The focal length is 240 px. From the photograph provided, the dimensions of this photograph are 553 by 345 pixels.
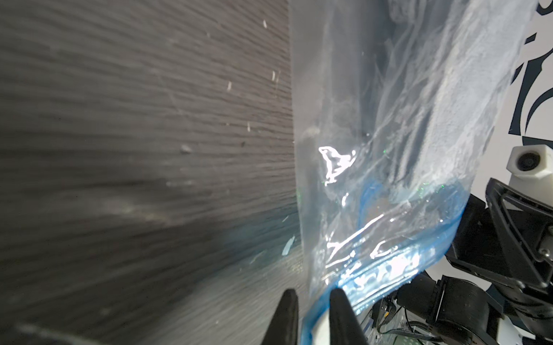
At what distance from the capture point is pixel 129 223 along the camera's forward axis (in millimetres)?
72

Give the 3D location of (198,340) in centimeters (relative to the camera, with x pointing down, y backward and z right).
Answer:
(6.2, -10.3, -3.0)

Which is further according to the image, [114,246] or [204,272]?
[204,272]

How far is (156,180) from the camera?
7.4 cm

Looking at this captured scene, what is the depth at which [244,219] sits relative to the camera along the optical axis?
10.5 cm

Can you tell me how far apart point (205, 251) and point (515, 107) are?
0.757 meters

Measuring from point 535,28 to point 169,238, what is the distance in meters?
0.825

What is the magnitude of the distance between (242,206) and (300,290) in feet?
0.283

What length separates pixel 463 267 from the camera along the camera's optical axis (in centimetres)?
21.7

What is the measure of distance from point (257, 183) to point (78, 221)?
0.057 meters

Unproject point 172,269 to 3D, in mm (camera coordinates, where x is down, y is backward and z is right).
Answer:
(30, -86, -33)

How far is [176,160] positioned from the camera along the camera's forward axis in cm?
7.7

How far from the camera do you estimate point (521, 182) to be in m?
0.219

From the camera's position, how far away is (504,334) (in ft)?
0.971

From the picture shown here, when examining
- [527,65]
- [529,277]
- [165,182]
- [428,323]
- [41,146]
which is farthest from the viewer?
[527,65]

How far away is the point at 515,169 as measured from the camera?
0.222 metres

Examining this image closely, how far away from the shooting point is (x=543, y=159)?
20.2 cm

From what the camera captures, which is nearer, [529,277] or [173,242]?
[173,242]

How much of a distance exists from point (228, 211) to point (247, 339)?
0.239 ft

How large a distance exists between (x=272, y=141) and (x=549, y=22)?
0.786 m

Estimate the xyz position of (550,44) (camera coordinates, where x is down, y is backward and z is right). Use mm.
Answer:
(-275, -465, 626)

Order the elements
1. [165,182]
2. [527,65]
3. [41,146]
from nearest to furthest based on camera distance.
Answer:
1. [41,146]
2. [165,182]
3. [527,65]

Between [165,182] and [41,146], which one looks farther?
[165,182]
